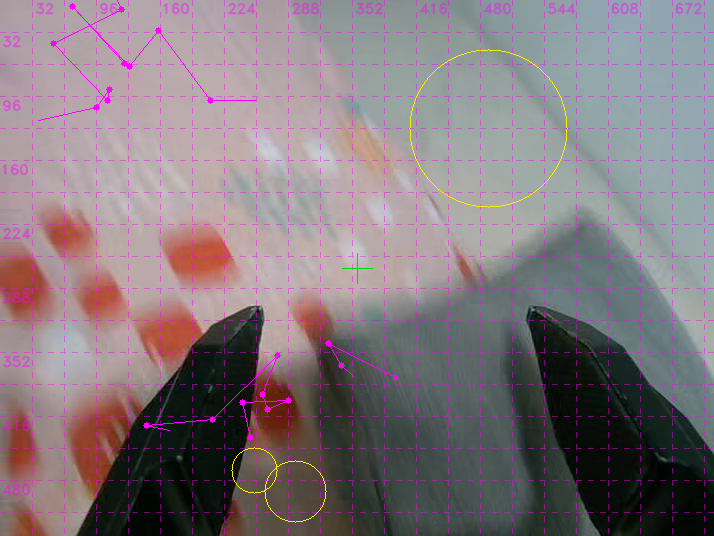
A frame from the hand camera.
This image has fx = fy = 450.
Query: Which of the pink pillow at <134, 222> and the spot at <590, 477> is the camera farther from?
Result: The pink pillow at <134, 222>
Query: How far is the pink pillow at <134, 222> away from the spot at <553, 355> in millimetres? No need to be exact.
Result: 202 mm
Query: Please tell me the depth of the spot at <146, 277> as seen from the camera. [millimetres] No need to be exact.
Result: 212 mm
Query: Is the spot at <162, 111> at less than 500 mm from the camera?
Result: Yes
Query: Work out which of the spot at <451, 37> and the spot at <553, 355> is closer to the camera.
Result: The spot at <553, 355>
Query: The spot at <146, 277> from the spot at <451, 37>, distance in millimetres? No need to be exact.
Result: 853 mm
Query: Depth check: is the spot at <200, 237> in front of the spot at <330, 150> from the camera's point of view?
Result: Yes
